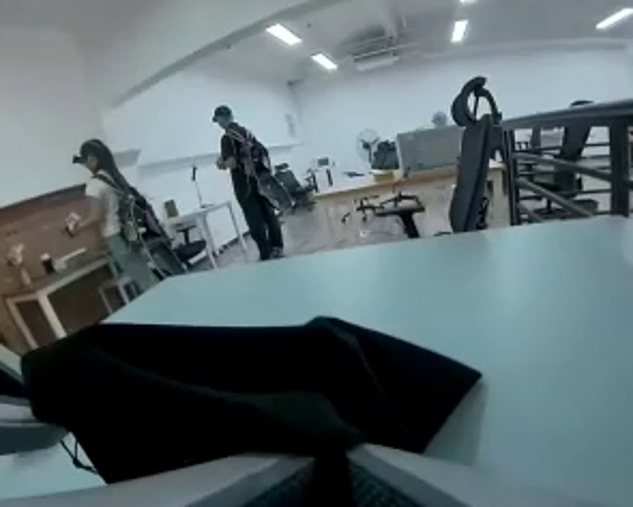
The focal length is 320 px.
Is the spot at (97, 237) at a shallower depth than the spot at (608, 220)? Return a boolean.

false

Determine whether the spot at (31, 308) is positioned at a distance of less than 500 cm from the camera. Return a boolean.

true

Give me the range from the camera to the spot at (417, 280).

51 cm

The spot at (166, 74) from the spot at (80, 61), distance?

116 cm

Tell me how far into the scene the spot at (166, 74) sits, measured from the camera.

279 cm

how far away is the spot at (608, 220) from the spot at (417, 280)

46 cm

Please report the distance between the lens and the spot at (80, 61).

284 cm

